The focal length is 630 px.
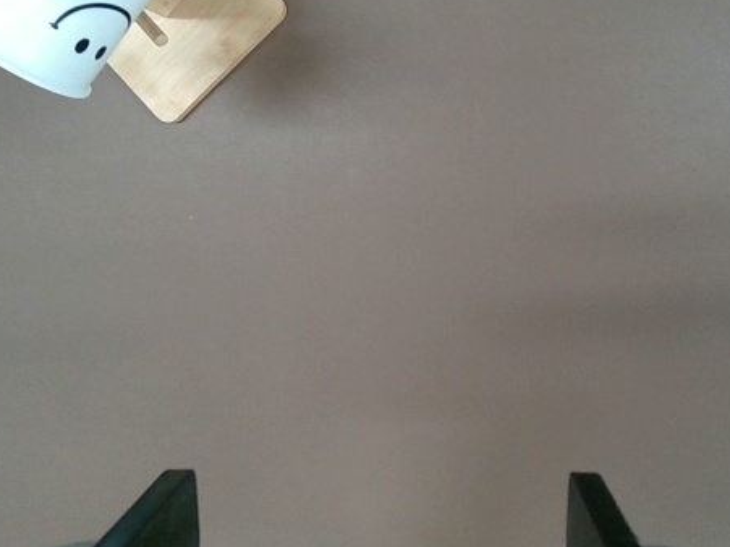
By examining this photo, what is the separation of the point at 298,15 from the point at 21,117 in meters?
0.291

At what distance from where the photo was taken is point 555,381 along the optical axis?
0.615 meters

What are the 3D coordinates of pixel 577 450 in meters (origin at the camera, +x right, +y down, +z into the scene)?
(0.217, 0.182, 0.626)

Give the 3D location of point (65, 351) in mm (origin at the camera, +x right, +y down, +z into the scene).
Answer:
(-310, 82, 682)

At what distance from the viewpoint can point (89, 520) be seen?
28.28 inches

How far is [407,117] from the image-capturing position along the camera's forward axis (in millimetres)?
587

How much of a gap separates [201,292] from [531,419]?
1.176 ft

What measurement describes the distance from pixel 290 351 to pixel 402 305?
125 millimetres

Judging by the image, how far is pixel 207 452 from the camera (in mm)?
683

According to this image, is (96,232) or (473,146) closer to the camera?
(473,146)

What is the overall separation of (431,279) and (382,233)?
65mm

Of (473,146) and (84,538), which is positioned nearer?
(473,146)

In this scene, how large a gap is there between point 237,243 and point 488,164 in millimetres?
257

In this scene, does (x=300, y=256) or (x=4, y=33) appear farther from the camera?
(x=300, y=256)

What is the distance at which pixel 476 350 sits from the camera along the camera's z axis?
621 mm

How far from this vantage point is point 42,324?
68.0 cm

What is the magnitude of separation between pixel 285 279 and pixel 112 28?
31.9 centimetres

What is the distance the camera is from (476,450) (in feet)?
2.102

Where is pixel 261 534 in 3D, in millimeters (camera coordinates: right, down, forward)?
(-111, 284, 694)

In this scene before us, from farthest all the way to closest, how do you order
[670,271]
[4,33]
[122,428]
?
[122,428]
[670,271]
[4,33]

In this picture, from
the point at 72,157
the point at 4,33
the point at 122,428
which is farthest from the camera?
the point at 122,428

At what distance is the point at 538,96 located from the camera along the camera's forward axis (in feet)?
1.859

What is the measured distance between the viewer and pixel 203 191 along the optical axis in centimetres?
62.8
